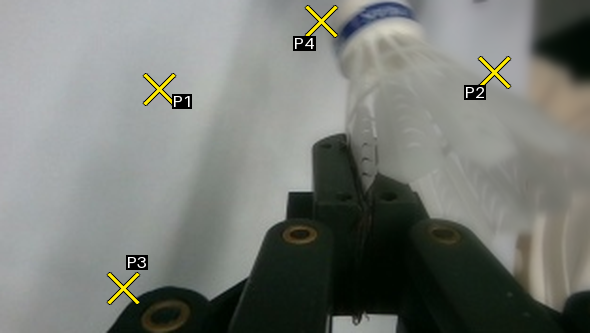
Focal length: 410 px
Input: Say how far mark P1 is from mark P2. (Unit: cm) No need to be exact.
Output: around 23 cm
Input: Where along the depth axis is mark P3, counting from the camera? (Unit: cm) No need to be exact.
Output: around 22 cm
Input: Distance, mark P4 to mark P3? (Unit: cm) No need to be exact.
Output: around 21 cm
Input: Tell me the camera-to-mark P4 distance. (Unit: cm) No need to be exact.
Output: around 28 cm
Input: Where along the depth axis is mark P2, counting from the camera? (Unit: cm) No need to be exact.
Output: around 29 cm
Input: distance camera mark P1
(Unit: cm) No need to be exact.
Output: around 26 cm
